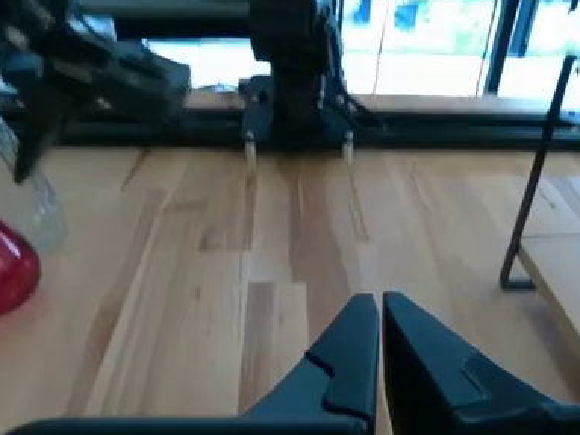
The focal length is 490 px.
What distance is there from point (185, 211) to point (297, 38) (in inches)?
7.75

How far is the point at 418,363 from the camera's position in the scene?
2.73 inches

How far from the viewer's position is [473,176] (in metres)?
0.518

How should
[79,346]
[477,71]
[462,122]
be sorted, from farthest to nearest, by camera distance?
1. [477,71]
2. [462,122]
3. [79,346]

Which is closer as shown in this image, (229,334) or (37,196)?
(229,334)

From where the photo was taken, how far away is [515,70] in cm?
311.2

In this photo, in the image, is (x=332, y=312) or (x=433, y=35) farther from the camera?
(x=433, y=35)

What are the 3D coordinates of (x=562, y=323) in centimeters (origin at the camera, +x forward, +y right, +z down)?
(29.3, 17.2, 6.7)

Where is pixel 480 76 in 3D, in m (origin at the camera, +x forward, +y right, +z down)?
(2.791, 1.115, -0.821)

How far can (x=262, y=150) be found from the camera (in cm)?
56.1

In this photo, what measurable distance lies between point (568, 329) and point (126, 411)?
269 mm

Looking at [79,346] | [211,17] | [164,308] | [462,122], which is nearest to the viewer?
[79,346]

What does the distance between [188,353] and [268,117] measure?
32.2cm

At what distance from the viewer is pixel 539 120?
59.7 cm

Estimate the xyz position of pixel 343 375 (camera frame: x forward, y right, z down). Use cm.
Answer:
(6.6, 0.7, 2.2)

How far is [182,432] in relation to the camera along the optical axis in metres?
0.035

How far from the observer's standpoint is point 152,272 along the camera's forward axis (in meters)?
0.392

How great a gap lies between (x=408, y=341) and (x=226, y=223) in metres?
0.378

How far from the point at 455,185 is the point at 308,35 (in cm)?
21.1

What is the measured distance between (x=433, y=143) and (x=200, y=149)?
0.877 ft

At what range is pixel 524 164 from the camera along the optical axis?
54.0cm

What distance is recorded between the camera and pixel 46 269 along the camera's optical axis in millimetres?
396
